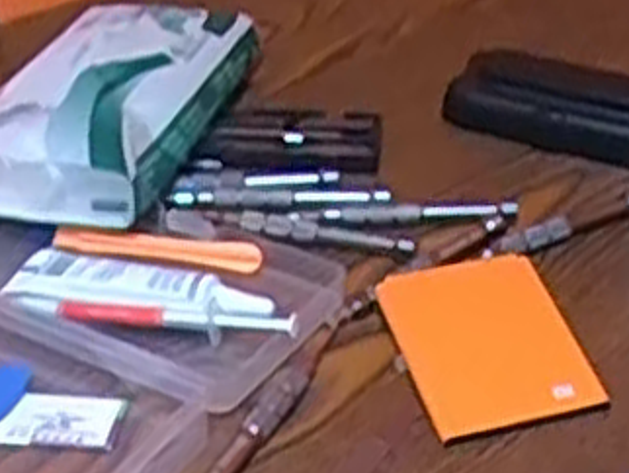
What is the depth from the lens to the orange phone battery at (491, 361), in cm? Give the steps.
Edge pixels: (454, 263), (527, 424)
True size parallel to the image plane ≈ 6.6 cm
Size in the image = sqrt((527 - 454)^2 + (424 - 263)^2) = 177 px
Focal length ≈ 1260 px
Distance from the camera = focal length * true size / size in the image = 1260 * 6.6 / 177 = 47.0 cm
